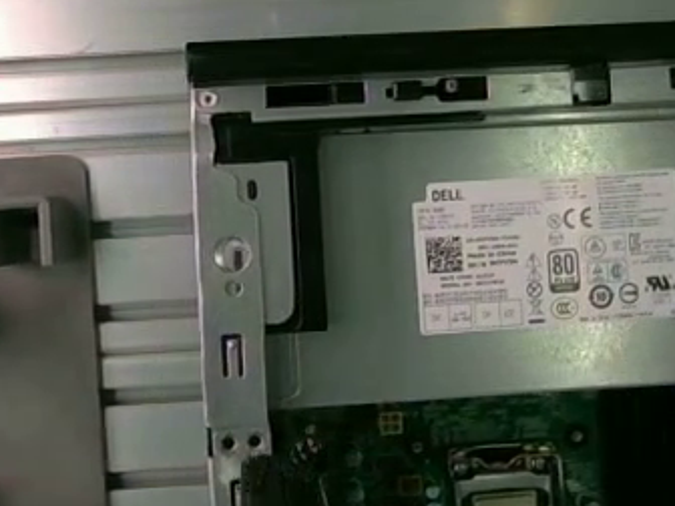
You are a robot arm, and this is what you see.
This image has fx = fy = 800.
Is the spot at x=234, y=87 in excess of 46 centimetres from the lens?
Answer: no
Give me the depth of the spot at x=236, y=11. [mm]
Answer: 371
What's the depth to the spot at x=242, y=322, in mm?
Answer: 211
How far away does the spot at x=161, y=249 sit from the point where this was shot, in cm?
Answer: 37.3
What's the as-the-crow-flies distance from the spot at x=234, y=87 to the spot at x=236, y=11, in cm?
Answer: 17.8
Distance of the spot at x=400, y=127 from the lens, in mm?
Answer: 226
